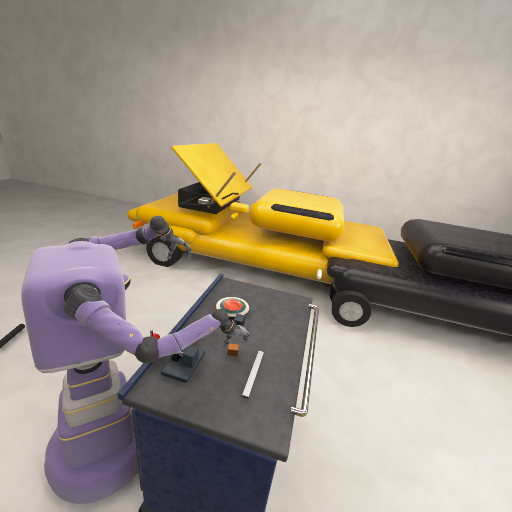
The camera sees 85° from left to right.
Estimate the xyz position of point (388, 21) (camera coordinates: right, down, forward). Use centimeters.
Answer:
(199.5, -353.1, 421.4)

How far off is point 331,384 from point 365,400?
289mm

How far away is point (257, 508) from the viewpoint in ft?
3.689

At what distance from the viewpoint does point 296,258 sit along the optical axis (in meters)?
3.538

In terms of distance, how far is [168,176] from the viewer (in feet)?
20.115

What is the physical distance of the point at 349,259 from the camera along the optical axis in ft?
11.017

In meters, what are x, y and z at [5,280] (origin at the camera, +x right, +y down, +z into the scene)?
(-2.932, 0.287, 3.275)

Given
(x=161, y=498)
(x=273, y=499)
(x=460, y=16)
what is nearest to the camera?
(x=161, y=498)

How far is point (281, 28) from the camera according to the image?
459.1cm

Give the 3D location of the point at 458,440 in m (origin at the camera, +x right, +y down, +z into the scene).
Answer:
(1.523, 1.387, 2.104)

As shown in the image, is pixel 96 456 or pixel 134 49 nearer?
pixel 96 456

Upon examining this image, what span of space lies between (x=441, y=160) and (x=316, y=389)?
14.579 feet

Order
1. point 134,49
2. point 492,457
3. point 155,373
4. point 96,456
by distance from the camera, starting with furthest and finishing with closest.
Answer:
1. point 134,49
2. point 492,457
3. point 96,456
4. point 155,373

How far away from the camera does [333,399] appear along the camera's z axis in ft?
7.567

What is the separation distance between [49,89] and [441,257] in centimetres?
802.8

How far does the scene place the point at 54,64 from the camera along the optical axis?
583.6 cm

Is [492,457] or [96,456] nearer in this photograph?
[96,456]

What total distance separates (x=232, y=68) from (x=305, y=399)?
556.8 cm

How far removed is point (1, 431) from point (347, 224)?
432.4 centimetres

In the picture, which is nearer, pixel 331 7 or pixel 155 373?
pixel 155 373

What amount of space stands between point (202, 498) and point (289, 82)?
551.4cm

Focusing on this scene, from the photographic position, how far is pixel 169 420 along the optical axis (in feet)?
3.337

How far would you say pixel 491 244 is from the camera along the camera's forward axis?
10.269 ft
